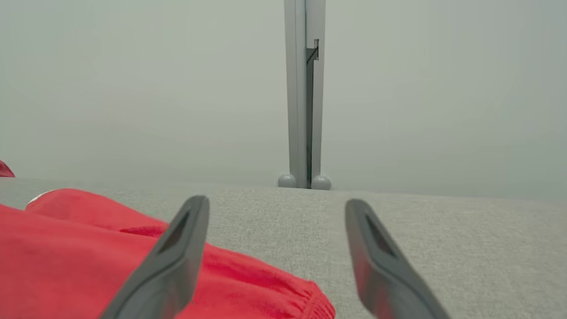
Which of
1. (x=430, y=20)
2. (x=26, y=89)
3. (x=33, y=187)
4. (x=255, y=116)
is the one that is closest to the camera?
(x=33, y=187)

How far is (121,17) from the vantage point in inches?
26.31

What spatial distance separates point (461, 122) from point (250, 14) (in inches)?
16.31

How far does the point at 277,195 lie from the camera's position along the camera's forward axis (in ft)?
1.345

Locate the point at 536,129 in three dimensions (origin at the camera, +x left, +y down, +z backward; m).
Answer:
(-0.438, -0.052, -0.599)

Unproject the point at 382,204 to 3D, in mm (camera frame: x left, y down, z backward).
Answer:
(-109, 50, -379)

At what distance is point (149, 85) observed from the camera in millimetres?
707

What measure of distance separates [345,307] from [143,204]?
26.1 cm

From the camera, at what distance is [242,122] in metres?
0.700

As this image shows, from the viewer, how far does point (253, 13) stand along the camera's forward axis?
62.2 centimetres

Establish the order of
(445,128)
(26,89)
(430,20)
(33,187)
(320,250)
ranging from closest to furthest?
(320,250) → (33,187) → (430,20) → (445,128) → (26,89)

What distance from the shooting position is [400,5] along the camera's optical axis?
57.3cm

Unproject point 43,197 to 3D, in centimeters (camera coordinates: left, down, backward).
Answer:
(26.2, 4.1, -37.0)

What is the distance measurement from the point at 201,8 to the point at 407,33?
35.7 centimetres

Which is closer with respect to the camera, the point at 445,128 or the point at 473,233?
the point at 473,233

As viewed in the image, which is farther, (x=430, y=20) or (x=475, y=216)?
(x=430, y=20)

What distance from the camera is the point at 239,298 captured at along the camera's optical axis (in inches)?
6.66

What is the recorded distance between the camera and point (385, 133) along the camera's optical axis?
2.147 feet

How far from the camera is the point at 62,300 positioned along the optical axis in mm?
189

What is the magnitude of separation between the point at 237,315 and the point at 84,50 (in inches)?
28.51

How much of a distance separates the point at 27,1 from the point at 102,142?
304 mm

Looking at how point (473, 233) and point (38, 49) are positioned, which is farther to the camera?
point (38, 49)

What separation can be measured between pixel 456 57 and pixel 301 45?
0.846 ft
